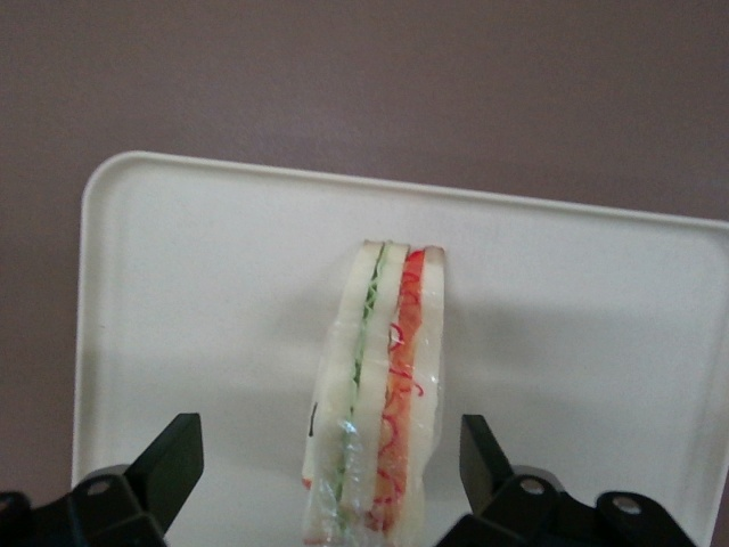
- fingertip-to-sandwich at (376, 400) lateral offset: Right 0.6 inches.
